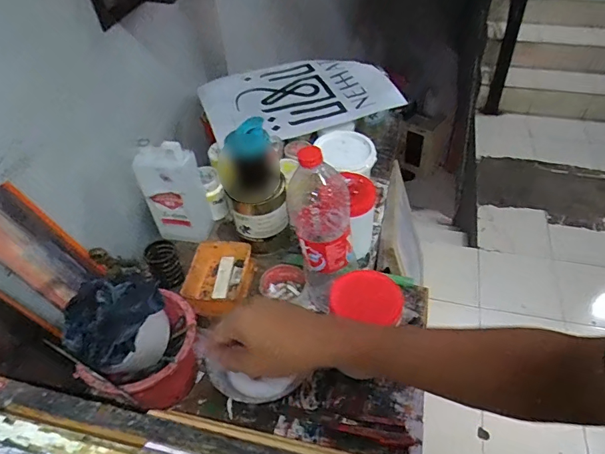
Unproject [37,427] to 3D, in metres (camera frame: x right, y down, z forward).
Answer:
(-0.266, 0.202, 0.452)

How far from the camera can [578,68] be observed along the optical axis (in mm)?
2118

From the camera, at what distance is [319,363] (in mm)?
415

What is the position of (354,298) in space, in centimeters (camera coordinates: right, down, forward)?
(6.9, 9.5, 58.2)

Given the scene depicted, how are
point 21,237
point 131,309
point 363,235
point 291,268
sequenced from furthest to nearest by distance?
point 363,235, point 291,268, point 21,237, point 131,309

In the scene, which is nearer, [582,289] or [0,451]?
[0,451]

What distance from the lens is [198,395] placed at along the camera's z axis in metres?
0.665

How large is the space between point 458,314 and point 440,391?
132.0 cm

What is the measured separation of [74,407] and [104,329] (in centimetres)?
9.0

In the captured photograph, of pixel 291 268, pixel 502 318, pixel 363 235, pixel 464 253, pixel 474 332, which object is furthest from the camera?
pixel 464 253

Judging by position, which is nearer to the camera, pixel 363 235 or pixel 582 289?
pixel 363 235

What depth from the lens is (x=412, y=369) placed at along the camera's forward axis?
409 millimetres

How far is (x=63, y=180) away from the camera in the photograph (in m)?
0.832

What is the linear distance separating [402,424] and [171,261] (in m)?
0.469

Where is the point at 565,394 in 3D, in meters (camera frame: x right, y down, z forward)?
(0.228, 0.145, 0.372)

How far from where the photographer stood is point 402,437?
59.3cm

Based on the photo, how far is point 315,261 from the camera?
0.640 meters

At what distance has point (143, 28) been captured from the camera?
87.4 centimetres

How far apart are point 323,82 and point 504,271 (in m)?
1.260

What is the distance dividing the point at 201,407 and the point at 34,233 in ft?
1.160

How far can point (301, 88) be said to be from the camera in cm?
101.0

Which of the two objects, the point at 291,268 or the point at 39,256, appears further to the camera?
the point at 291,268

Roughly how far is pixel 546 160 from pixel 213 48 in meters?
1.793
